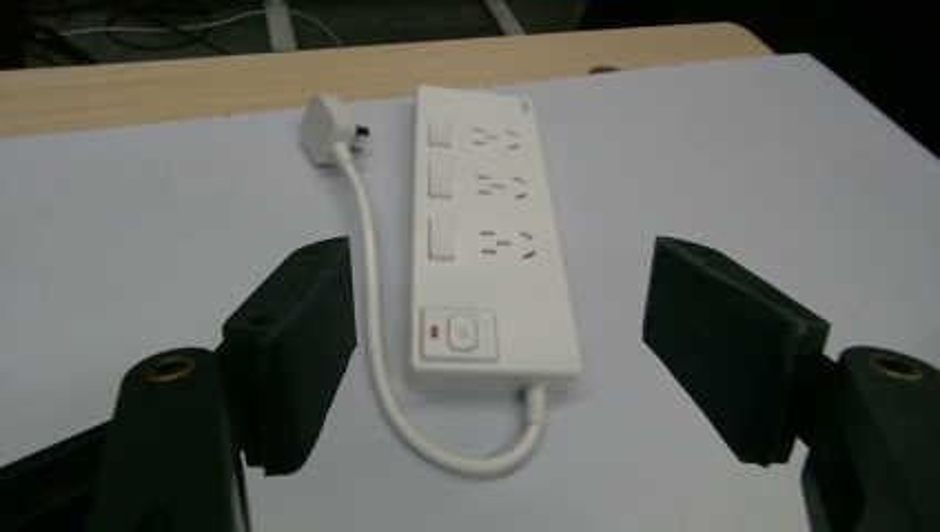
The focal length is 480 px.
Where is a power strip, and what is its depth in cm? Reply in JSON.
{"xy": [495, 338], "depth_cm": 23.7}
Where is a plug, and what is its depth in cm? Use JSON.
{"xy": [327, 127], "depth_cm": 29.5}
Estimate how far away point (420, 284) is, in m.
0.248
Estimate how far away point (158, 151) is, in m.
0.298
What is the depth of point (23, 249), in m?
0.248
